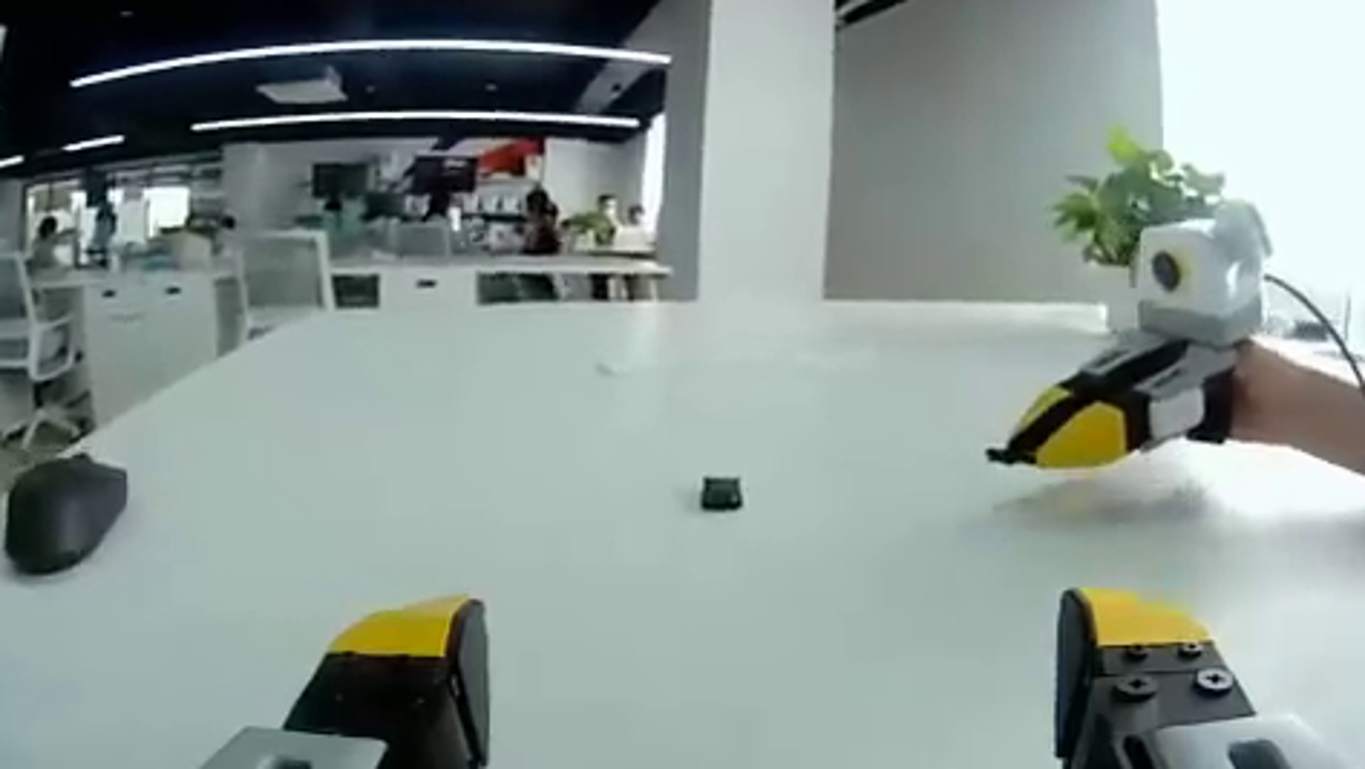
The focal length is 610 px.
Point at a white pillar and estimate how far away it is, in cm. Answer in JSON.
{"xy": [741, 21], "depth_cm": 279.4}
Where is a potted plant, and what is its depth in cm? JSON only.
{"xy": [1150, 188], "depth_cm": 88.6}
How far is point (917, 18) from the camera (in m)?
3.33
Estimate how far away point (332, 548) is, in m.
0.18
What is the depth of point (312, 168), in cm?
435.0
